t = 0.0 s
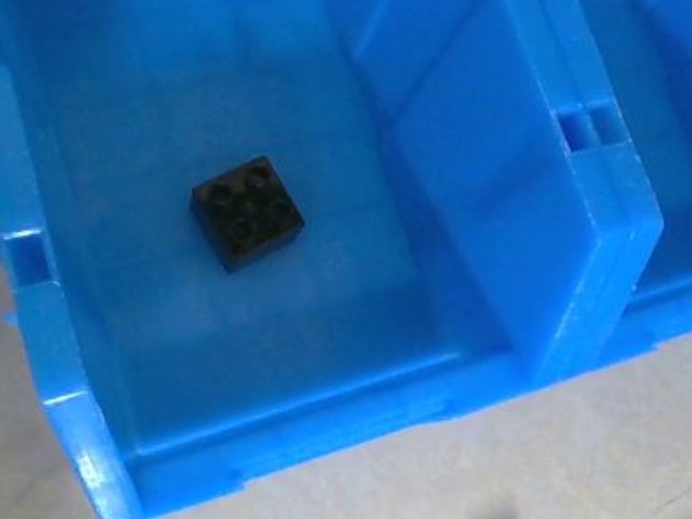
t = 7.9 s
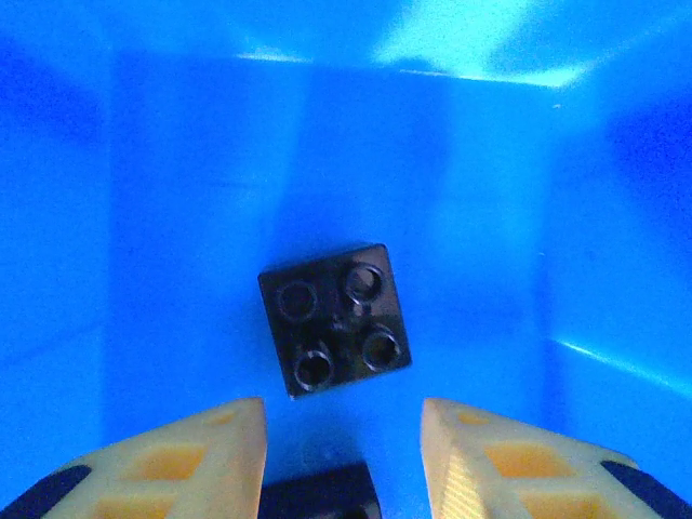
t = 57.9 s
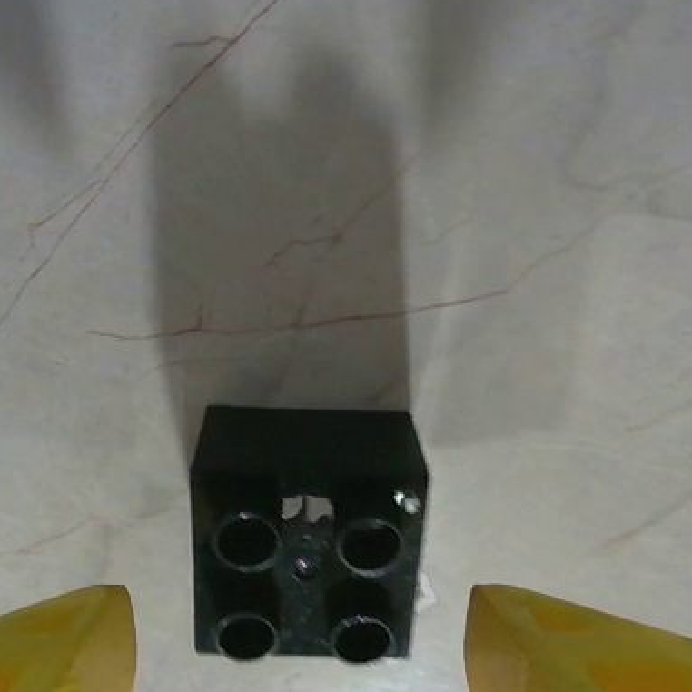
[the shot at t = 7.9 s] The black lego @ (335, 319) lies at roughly 99 millimetres from the camera.
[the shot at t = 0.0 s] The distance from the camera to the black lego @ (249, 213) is 257 millimetres.
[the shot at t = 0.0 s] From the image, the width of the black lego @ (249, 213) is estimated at 35 millimetres.
